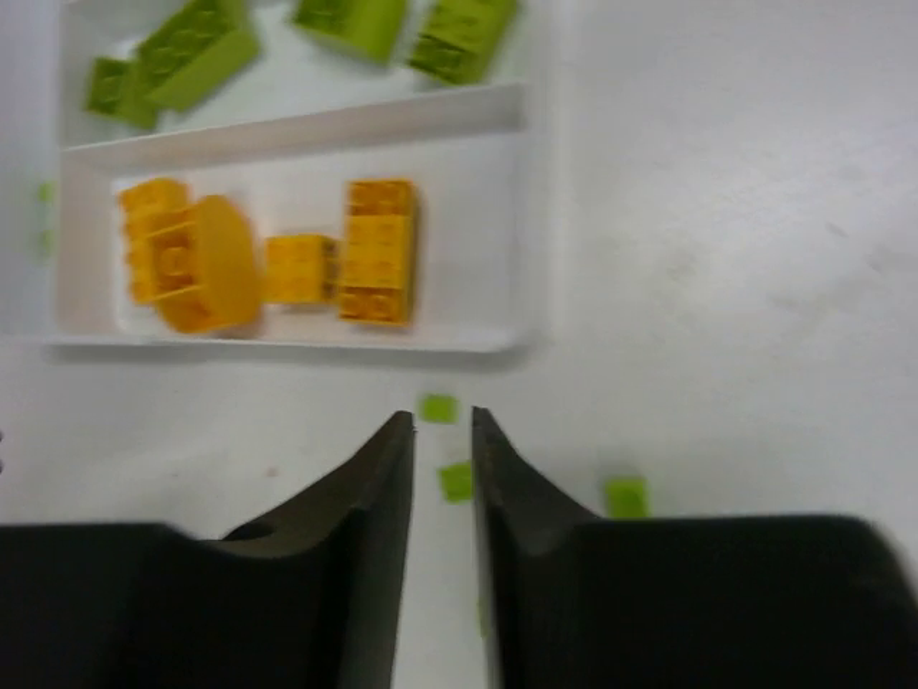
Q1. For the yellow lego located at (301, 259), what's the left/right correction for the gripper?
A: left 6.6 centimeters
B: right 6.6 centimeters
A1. A

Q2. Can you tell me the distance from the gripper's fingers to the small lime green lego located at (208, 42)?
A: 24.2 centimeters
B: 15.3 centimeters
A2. A

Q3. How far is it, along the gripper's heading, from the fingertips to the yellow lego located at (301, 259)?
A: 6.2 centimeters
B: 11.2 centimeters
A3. B

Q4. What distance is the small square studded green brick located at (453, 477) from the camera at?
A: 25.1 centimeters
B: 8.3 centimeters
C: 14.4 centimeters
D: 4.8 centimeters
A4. A

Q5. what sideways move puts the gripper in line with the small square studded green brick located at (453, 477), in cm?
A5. right 0.2 centimeters

